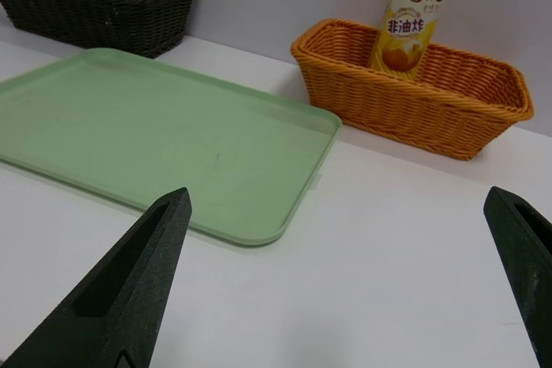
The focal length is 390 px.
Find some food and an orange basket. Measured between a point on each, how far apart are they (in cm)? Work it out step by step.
Food: at (388, 61), depth ≈ 47.5 cm
Orange basket: at (444, 113), depth ≈ 44.5 cm
Offset across the image ≈ 9.3 cm
Depth offset = 47.5 − 44.5 = 3.0 cm
Distance = √(offset across the image² + depth offset²) = √(9.3² + 3.0²) = 9.8 cm
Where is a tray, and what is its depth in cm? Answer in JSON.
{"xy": [129, 126], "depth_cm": 43.5}
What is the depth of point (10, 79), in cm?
45.4
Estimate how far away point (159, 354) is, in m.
0.25
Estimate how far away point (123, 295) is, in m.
0.08
